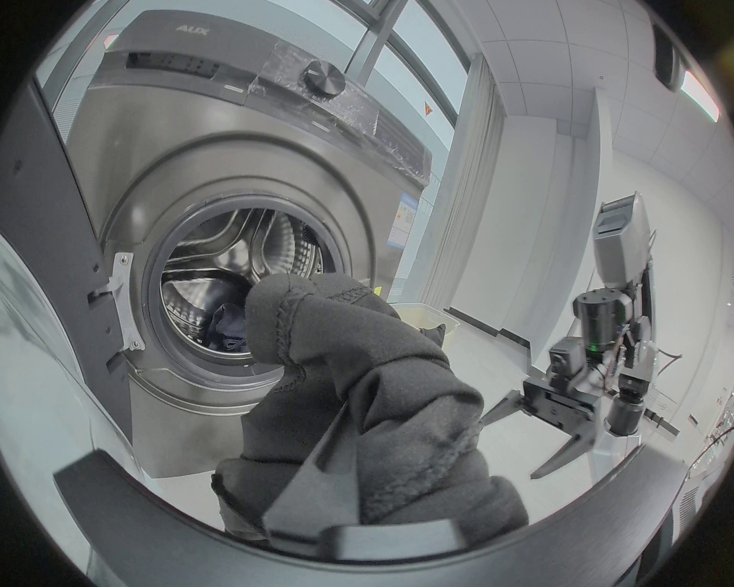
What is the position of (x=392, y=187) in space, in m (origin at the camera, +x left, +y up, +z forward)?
(-0.049, 0.197, 0.345)

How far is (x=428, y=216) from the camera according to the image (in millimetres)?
1581

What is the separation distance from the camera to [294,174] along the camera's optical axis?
23.6cm

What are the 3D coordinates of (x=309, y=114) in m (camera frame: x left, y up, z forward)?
(0.073, 0.231, 0.197)

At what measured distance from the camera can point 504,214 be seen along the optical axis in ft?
6.192

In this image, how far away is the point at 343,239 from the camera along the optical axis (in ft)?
1.100

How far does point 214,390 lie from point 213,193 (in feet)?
0.985

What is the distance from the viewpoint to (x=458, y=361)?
1295 millimetres

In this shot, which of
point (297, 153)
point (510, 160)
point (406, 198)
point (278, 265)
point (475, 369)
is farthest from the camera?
point (510, 160)

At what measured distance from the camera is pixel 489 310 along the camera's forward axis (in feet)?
6.929

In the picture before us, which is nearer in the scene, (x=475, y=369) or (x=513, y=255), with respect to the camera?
(x=475, y=369)

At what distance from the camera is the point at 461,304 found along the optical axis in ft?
7.566

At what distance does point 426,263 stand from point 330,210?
4.727 ft

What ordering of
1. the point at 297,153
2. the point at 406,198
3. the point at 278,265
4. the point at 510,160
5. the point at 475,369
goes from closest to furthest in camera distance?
the point at 297,153 → the point at 406,198 → the point at 278,265 → the point at 475,369 → the point at 510,160

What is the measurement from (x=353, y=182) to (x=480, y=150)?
2064 mm

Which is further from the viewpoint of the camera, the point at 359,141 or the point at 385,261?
the point at 385,261

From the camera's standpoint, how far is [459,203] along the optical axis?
1.592 metres

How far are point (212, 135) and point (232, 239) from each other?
336mm

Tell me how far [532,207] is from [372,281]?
2.390 metres

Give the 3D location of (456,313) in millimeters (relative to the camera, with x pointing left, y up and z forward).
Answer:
(-1132, -254, 2364)

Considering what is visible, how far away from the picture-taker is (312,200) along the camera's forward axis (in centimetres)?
27.1

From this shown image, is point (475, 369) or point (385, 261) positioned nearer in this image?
point (385, 261)

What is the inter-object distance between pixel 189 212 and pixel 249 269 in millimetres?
348
